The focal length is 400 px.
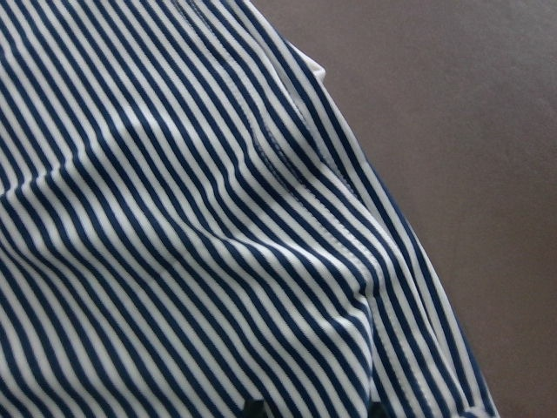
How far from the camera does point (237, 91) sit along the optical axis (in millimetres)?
181

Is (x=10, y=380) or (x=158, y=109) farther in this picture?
(x=158, y=109)

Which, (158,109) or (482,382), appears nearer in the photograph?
(482,382)

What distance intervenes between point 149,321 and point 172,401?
0.03 meters

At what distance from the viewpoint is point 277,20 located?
20.3cm

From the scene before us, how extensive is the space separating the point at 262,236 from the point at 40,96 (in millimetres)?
121

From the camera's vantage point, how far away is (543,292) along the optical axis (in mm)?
165

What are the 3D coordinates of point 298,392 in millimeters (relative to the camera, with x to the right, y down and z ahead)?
(7, 69, 149)

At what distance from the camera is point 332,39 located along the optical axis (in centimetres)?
20.0

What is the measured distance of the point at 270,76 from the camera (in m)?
0.18

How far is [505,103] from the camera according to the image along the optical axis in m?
0.19

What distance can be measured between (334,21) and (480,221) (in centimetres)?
12.0

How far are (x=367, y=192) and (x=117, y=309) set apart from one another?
11.1 cm

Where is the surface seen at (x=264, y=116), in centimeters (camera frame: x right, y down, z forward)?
(-0.7, -4.0, 17.4)

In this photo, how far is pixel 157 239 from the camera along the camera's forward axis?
0.16 m

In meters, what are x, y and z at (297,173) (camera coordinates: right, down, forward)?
(0.007, -0.014, 0.169)

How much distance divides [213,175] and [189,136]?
2.0 centimetres

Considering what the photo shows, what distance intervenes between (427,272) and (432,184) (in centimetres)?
4.1

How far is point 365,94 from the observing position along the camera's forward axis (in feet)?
0.63

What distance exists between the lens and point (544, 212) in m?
0.17
